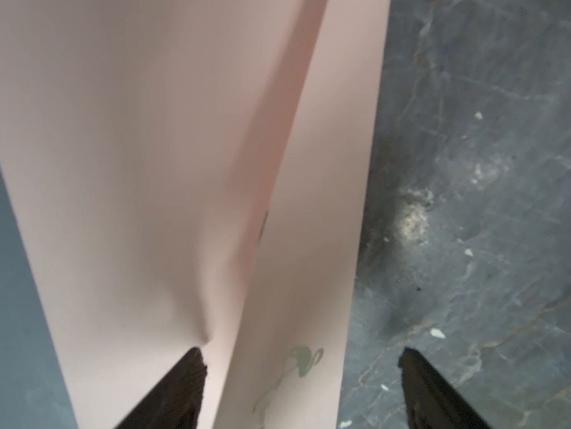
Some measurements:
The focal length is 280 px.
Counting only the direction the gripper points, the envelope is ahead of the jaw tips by 0.7 inches.
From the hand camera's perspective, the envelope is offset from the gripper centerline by 3.2 inches up.
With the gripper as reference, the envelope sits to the left.
